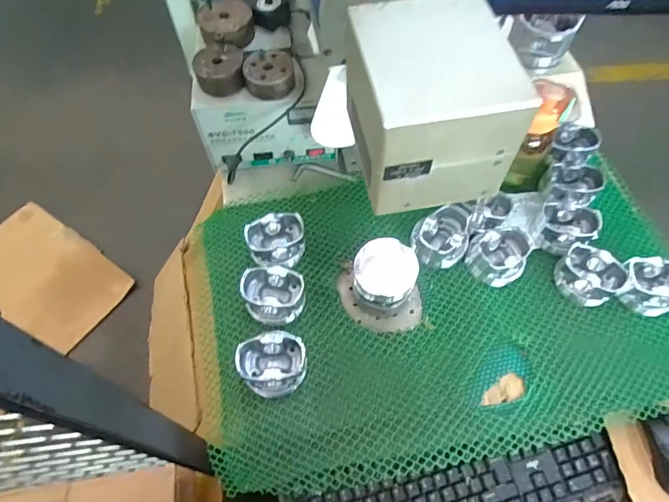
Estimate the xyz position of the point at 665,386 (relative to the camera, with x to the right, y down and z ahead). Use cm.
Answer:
(42.8, 17.6, 58.3)

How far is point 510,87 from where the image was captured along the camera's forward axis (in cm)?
27.1

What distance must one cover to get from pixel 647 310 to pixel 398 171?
1.724 ft

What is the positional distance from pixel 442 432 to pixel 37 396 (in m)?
0.430

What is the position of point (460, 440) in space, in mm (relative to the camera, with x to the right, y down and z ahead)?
(154, 231, 550)

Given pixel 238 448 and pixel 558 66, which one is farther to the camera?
pixel 558 66

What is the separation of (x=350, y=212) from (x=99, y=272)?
3.700ft

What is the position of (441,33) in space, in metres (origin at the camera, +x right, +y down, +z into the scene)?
(0.069, -0.140, 0.291)

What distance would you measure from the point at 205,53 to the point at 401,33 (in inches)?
17.09

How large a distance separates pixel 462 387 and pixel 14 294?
4.574 ft

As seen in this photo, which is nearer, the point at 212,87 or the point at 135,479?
the point at 212,87

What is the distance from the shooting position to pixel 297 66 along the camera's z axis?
0.650 meters

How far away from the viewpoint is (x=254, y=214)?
71.8cm

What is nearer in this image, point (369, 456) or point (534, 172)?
point (369, 456)

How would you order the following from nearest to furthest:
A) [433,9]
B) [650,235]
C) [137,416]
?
[433,9] → [137,416] → [650,235]

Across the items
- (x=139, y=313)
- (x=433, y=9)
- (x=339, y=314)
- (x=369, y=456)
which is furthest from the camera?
(x=139, y=313)

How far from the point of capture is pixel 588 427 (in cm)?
56.7

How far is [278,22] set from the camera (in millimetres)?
702

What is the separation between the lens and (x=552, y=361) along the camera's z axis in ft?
1.928

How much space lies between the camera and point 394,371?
22.83 inches

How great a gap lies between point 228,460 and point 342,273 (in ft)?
0.925

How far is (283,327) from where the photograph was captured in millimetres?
614

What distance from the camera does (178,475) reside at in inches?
33.09
